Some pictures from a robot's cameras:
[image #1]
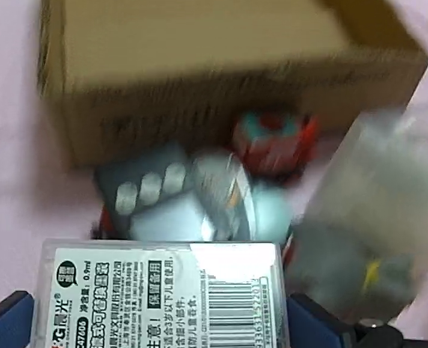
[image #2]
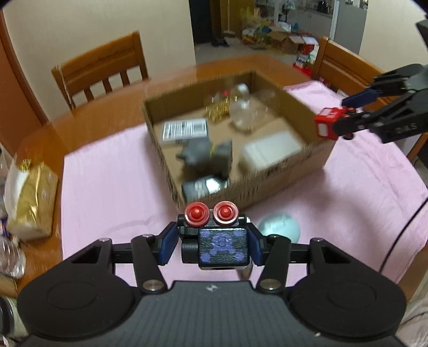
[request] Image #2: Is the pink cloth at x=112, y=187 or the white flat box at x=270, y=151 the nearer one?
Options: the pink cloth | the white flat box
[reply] the white flat box
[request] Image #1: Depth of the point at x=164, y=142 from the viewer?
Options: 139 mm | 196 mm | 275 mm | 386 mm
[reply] 275 mm
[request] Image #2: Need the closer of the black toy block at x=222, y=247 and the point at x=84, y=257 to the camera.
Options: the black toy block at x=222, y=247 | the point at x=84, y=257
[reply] the point at x=84, y=257
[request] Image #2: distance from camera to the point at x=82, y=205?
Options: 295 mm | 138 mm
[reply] 295 mm
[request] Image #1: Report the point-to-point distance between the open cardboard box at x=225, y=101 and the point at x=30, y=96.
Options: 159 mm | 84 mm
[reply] 159 mm
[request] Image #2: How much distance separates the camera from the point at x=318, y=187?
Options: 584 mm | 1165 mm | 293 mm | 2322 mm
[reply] 293 mm
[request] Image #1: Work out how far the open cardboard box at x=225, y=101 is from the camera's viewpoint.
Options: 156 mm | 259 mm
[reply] 259 mm
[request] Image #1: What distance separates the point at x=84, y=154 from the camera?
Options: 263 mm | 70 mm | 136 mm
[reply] 263 mm
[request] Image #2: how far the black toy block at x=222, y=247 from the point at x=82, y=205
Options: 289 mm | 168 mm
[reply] 289 mm
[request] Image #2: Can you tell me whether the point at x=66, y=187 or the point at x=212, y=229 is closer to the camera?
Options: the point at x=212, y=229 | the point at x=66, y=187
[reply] the point at x=212, y=229
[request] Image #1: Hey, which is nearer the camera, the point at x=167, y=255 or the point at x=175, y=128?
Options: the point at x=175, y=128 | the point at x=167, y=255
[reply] the point at x=167, y=255
